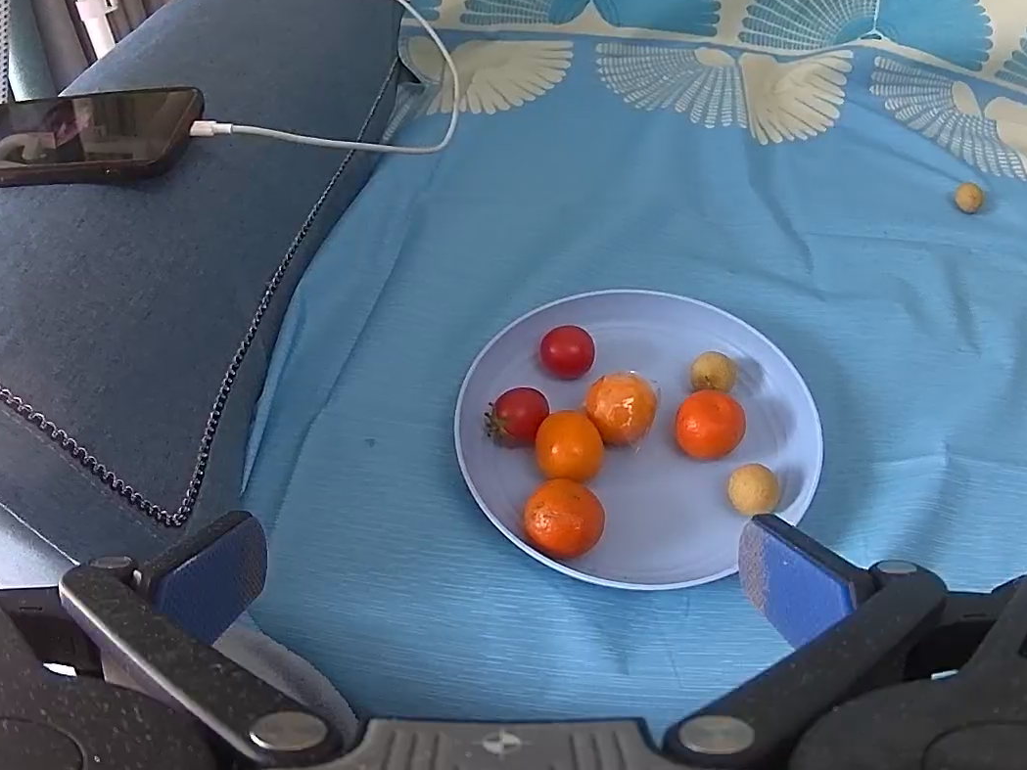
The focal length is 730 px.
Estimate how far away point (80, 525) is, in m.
0.267
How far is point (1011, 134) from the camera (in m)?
0.590
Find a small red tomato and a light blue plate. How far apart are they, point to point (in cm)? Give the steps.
Small red tomato: at (514, 416), depth ≈ 38.2 cm
Light blue plate: at (672, 526), depth ≈ 35.6 cm
Offset across the image ≈ 9.7 cm
Depth offset = 38.2 - 35.6 = 2.6 cm
Total distance = √(offset across the image² + depth offset²) = √(9.7² + 2.6²) = 10.0 cm
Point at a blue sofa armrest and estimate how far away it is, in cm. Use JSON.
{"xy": [51, 385], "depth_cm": 26.9}
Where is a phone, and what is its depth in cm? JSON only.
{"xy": [106, 138], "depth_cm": 33.8}
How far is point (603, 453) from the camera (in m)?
0.369
